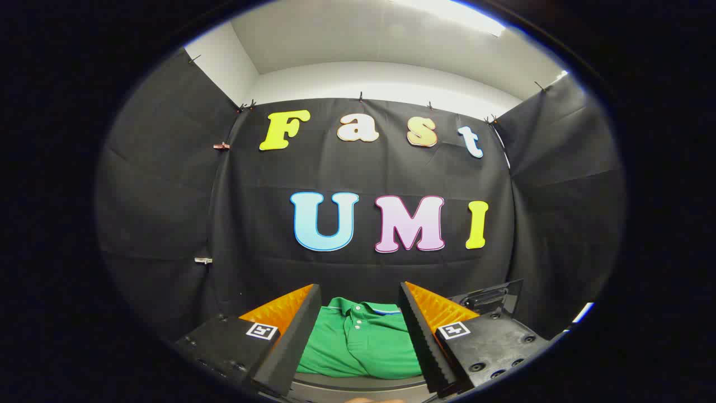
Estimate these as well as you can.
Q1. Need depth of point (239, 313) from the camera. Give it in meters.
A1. 0.703 meters

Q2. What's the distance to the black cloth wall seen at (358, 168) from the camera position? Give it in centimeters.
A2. 91.1 centimeters

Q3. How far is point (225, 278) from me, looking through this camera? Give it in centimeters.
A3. 72.5 centimeters

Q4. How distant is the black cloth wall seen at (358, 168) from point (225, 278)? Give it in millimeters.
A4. 1015 millimeters

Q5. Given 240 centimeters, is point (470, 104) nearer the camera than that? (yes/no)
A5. yes

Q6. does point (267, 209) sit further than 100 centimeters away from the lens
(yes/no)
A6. no

